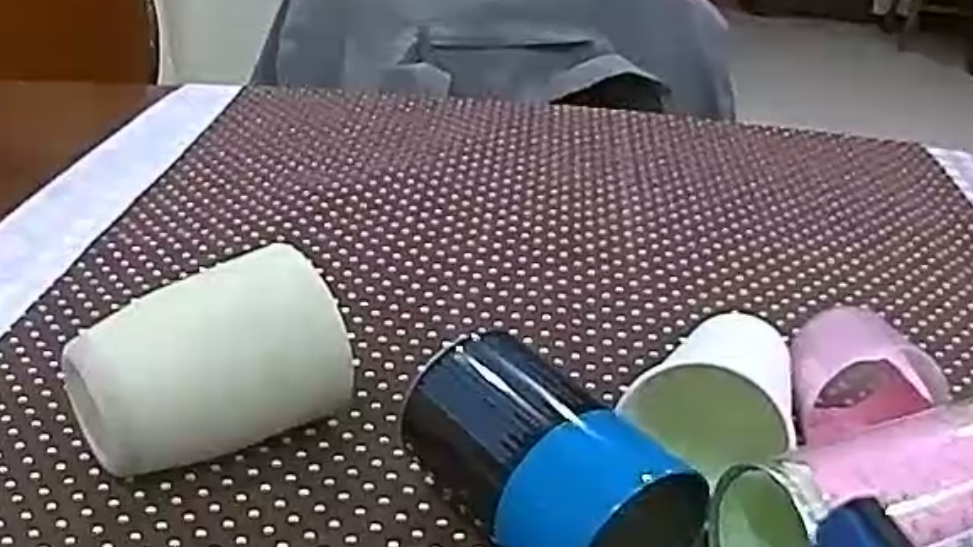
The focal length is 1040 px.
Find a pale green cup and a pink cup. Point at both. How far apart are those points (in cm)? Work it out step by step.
Pale green cup: at (210, 360), depth ~ 39.9 cm
Pink cup: at (869, 377), depth ~ 38.8 cm
Difference in the image plane ~ 26.6 cm
Depth difference = 39.9 - 38.8 = 1.1 cm
Straight-line distance = sqrt(difference in the image plane**2 + depth difference**2) = sqrt(26.6**2 + 1.1**2) = 26.6 cm
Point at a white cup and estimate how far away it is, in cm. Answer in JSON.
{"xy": [717, 394], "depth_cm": 37.0}
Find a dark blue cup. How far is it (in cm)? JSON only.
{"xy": [556, 478], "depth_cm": 32.9}
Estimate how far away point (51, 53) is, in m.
1.07
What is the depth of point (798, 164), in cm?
75.6
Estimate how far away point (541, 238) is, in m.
0.63
